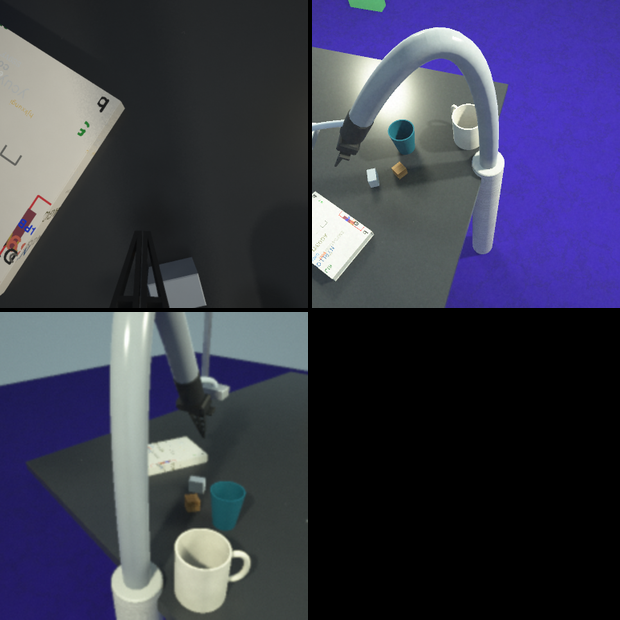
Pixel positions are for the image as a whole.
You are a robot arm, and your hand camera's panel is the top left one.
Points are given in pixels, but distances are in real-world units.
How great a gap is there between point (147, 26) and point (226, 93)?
9.5 cm

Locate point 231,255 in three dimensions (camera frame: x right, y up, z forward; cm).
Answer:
(6.6, -8.6, 21.7)

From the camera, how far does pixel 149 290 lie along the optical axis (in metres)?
0.18

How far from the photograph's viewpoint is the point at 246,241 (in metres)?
0.22

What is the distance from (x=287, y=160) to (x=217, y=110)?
72 millimetres

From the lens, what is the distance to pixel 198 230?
21.8 centimetres

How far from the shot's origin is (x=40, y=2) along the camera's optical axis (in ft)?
0.76

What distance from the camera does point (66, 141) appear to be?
199 mm

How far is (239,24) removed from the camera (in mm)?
228

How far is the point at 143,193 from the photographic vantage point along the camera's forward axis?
8.69 inches

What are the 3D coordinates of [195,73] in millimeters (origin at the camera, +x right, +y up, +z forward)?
(37, 72, 226)

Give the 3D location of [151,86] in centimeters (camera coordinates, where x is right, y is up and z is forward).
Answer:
(-0.3, 6.1, 22.6)

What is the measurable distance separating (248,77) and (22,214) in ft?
0.74

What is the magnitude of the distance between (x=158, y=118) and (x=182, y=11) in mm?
101

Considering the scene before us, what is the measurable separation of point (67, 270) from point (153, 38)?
0.734 ft

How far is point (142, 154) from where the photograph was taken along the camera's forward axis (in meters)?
0.22

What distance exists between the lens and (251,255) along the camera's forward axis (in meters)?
0.22
